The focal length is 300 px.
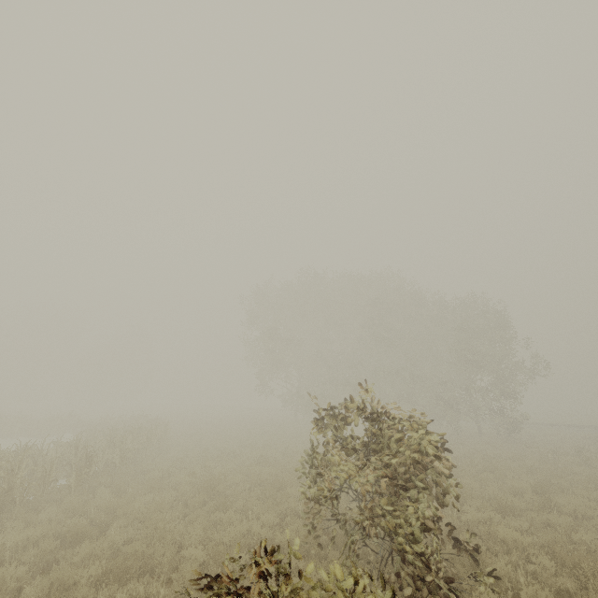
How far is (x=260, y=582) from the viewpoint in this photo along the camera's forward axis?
2348 mm

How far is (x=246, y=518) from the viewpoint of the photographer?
30.5 feet

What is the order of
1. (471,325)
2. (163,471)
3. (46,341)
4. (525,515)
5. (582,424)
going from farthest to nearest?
1. (46,341)
2. (582,424)
3. (471,325)
4. (163,471)
5. (525,515)

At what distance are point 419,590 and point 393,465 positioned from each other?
1651mm

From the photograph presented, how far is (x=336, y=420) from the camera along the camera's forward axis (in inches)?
247

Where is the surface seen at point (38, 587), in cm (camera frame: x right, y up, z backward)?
(-476, -528, -547)

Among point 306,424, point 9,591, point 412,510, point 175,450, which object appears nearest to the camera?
point 412,510

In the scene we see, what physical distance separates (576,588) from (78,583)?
9549 mm

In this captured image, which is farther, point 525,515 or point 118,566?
point 525,515

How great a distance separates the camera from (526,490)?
1088 centimetres

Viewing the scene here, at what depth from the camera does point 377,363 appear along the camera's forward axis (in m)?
34.5

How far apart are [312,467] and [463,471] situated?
36.4 feet

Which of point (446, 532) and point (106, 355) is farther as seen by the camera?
point (106, 355)

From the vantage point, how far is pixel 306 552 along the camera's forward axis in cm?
739

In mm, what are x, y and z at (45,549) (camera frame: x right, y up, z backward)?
(-5637, -5575, -6645)

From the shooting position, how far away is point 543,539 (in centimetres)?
712

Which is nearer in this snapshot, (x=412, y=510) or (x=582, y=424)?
(x=412, y=510)

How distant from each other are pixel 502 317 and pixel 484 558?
22424 mm

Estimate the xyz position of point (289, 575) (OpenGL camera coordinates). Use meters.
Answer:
(-0.08, -2.18, -2.36)
